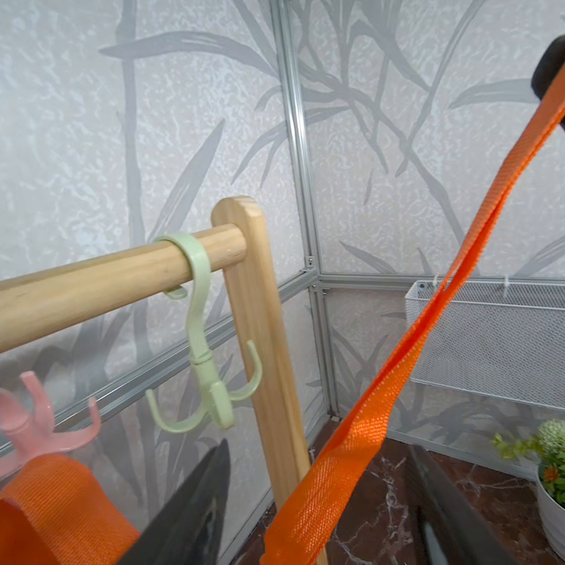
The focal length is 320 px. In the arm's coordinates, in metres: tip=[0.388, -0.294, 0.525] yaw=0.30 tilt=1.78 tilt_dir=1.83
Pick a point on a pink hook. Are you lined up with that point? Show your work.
Pink hook: at (34, 438)
Where the gripper would land, going straight down: (328, 524)
Gap right in the picture ≈ -0.160 m
Gap up in the picture ≈ 0.067 m
Picture right, in the arm's axes = (cos(yaw), sin(yaw)) = (cos(0.30), sin(0.30)) = (0.955, 0.296)
Picture up, in the arm's axes = (-sin(yaw), cos(yaw)) = (-0.296, 0.955)
Move = gap right * picture right + gap up * picture up = -0.160 * (0.955, 0.296) + 0.067 * (-0.296, 0.955) = (-0.173, 0.017) m
Goal = tip + move = (0.388, -0.294) + (-0.173, 0.017) = (0.215, -0.277) m
Distance to move = sqrt((-0.173)^2 + 0.017^2) = 0.174 m
Lined up (within 0.02 m)? 0.174 >= 0.02, so no
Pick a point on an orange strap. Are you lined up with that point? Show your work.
Orange strap: at (56, 522)
Where the gripper would land, going straight down: (328, 524)
Gap right in the picture ≈ -0.137 m
Gap up in the picture ≈ 0.042 m
Picture right, in the arm's axes = (cos(yaw), sin(yaw)) = (cos(0.30), sin(0.30)) = (0.955, 0.296)
Picture up, in the arm's axes = (-sin(yaw), cos(yaw)) = (-0.296, 0.955)
Move = gap right * picture right + gap up * picture up = -0.137 * (0.955, 0.296) + 0.042 * (-0.296, 0.955) = (-0.143, 0.000) m
Goal = tip + move = (0.388, -0.294) + (-0.143, 0.000) = (0.245, -0.294) m
Distance to move = sqrt((-0.143)^2 + 0.000^2) = 0.143 m
Lined up (within 0.02 m)? 0.143 >= 0.02, so no
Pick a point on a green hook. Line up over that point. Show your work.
Green hook: at (213, 391)
Where the gripper would land, going straight down: (328, 524)
Gap right in the picture ≈ -0.080 m
Gap up in the picture ≈ 0.117 m
Picture right, in the arm's axes = (cos(yaw), sin(yaw)) = (cos(0.30), sin(0.30)) = (0.955, 0.296)
Picture up, in the arm's axes = (-sin(yaw), cos(yaw)) = (-0.296, 0.955)
Move = gap right * picture right + gap up * picture up = -0.080 * (0.955, 0.296) + 0.117 * (-0.296, 0.955) = (-0.111, 0.088) m
Goal = tip + move = (0.388, -0.294) + (-0.111, 0.088) = (0.277, -0.206) m
Distance to move = sqrt((-0.111)^2 + 0.088^2) = 0.142 m
Already lined up (within 0.02 m)? 0.142 >= 0.02, so no
